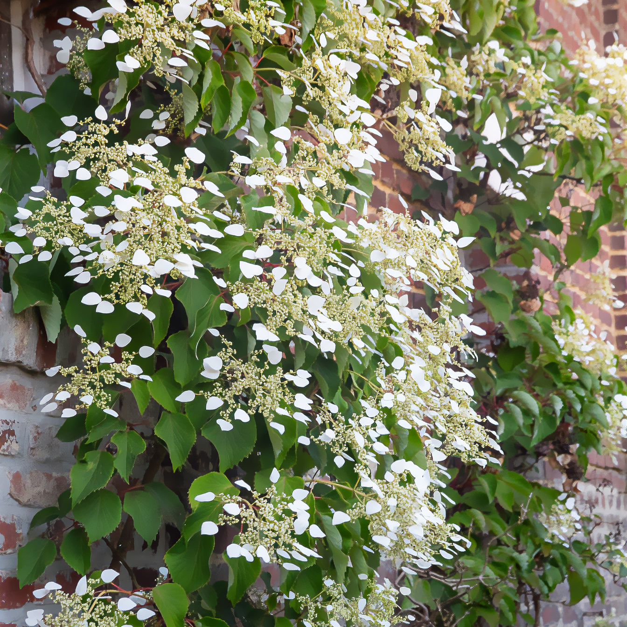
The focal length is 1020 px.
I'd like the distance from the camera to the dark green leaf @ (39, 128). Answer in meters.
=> Around 1.84 m.
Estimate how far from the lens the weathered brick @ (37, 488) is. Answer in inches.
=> Around 73 in.
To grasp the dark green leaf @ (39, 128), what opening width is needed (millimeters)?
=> Around 72 mm.
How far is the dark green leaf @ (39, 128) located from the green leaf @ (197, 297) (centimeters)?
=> Around 46 cm.
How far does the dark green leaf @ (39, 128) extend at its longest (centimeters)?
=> Around 11 cm.
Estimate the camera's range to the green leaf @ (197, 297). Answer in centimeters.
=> Around 167 cm.
